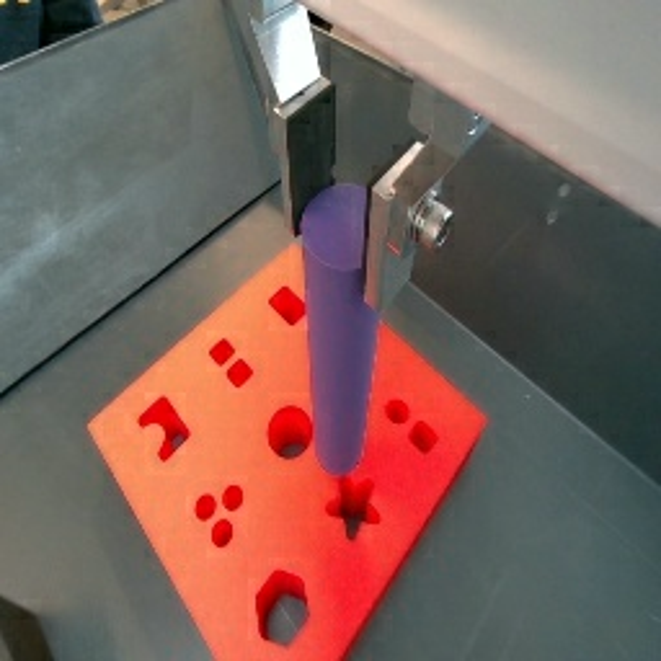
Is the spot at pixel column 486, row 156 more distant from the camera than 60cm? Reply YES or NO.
NO
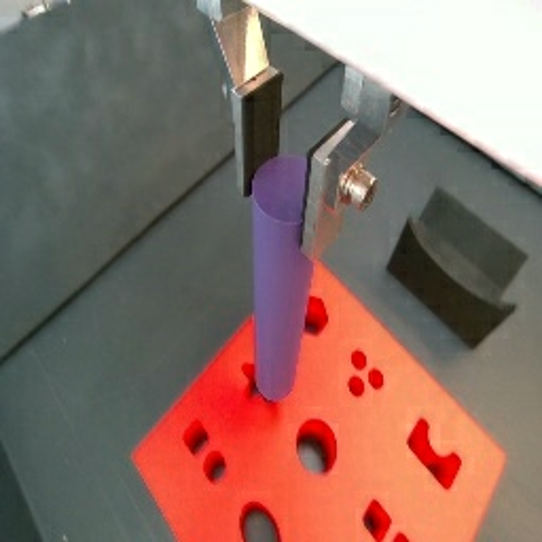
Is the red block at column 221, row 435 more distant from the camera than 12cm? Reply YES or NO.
YES
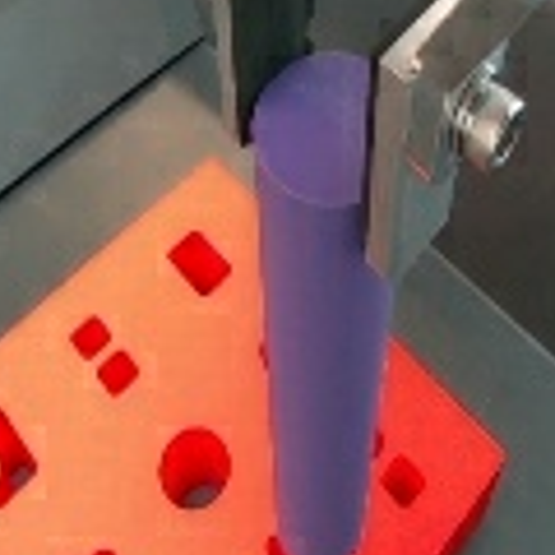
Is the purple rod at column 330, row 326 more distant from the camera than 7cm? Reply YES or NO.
YES
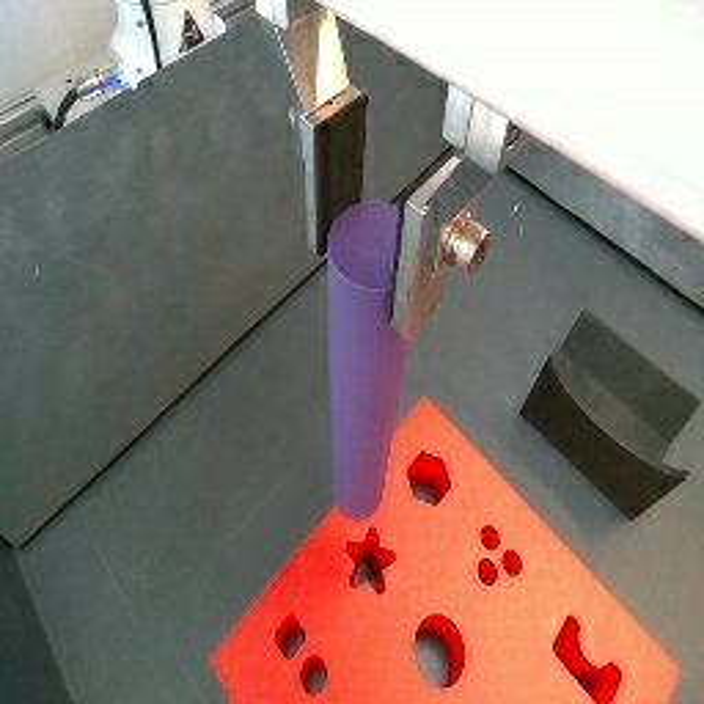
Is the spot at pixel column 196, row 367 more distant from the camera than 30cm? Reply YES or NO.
YES
